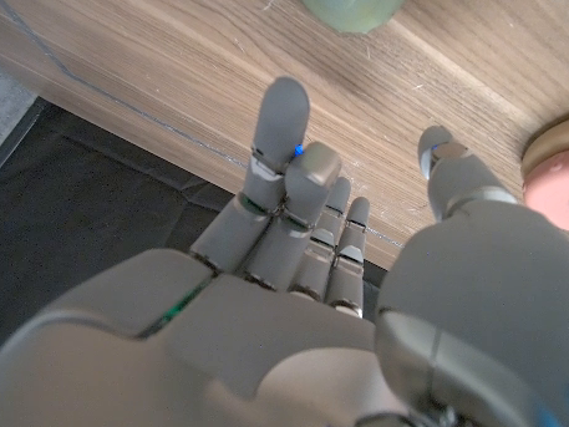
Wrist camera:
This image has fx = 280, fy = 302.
Q1. Tell me which of the point at (216, 36) and the wooden desk at (173, 67) sits nearer to the lens. Tell me briefly.
A1. Closer: the point at (216, 36)

Q2. Tell me which of the point at (3, 89) and the point at (188, 39) sits nearer to the lens. Tell me briefly.
A2. Closer: the point at (188, 39)

Q3. Tell me which of the point at (371, 288) and the point at (167, 74) sits nearer to the lens. Tell me briefly.
A3. Closer: the point at (167, 74)

Q4. Tell me which of the point at (411, 96) and the point at (244, 77) sits nearer to the lens. Tell me briefly.
A4. Closer: the point at (411, 96)

Q5. Measure the point at (188, 39) to the wooden desk at (173, 67), straight line. Tell me briefly.
A5. About 6.4cm, straight-line.

